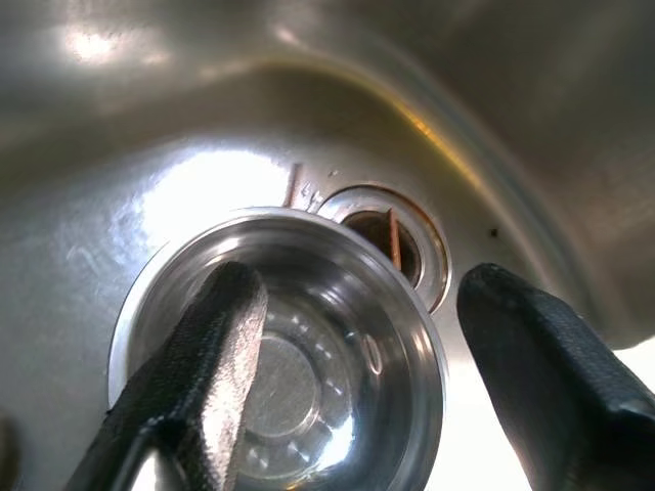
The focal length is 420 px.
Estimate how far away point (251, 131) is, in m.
0.27
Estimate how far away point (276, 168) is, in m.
0.27
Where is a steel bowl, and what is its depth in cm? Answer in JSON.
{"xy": [344, 409], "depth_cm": 21.8}
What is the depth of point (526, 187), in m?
0.31
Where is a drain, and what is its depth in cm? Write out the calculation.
Pixel: (379, 214)
Endpoints: (344, 190), (448, 279)
Size in pixels = sqrt((448 - 344)^2 + (279 - 190)^2) = 137 px
True size: about 9.7 cm
Depth = focal length * true size / size in pixels = 420 * 9.7 / 137 = 29.7 cm
